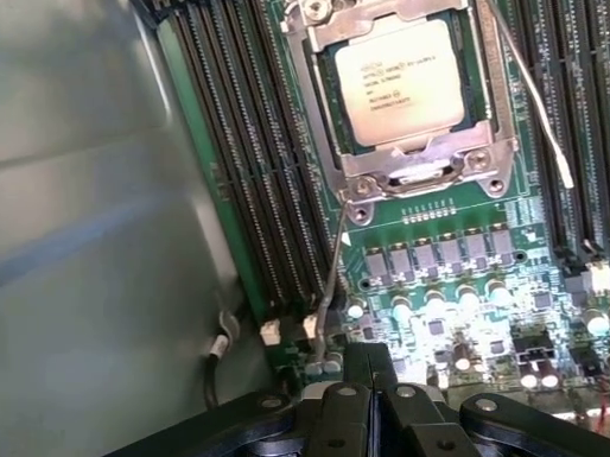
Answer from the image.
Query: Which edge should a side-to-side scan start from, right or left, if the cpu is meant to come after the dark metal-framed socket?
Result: left
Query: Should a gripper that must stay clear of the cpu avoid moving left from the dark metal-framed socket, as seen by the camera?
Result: no
